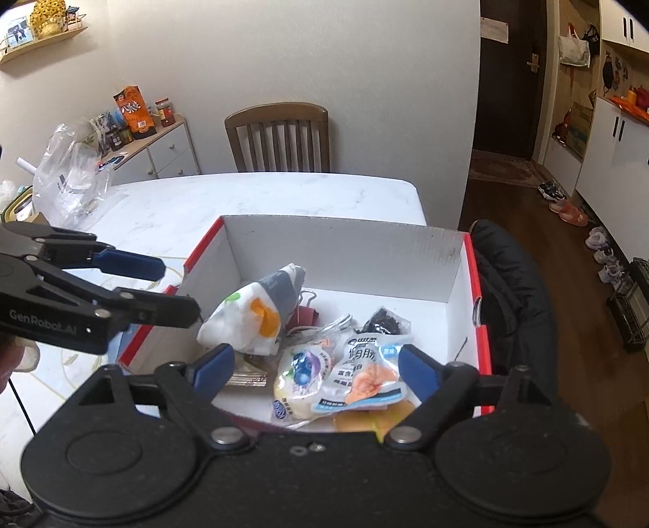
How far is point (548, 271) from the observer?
1339 mm

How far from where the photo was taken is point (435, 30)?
2.507 feet

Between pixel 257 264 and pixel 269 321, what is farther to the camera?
pixel 257 264

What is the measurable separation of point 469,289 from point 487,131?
9.150ft

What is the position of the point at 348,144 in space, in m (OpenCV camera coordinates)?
(0.130, -0.564, 1.196)

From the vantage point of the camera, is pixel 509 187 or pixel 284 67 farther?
pixel 509 187

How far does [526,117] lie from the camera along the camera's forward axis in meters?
2.020

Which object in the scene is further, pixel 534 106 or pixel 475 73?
pixel 534 106

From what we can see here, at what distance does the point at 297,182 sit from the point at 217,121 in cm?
89.9

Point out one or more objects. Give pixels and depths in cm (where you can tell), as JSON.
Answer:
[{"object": "dark jacket", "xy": [510, 284], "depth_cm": 33.1}, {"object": "wooden chair", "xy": [278, 114], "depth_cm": 111.0}, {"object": "blueberry-print packet", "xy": [301, 377], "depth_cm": 25.5}, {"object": "binder clip", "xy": [304, 301]}, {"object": "clear plastic bag", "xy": [69, 178]}]

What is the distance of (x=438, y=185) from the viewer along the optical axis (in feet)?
4.057

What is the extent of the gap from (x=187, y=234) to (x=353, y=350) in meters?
0.394

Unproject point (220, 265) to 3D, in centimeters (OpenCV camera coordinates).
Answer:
(-11.7, -1.5, 35.2)

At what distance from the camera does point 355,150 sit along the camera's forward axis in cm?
120.8

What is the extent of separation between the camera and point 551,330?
0.254m

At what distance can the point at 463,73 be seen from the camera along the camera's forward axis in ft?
2.813

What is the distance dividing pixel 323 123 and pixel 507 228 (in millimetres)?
1330

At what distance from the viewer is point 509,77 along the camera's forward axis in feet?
5.951
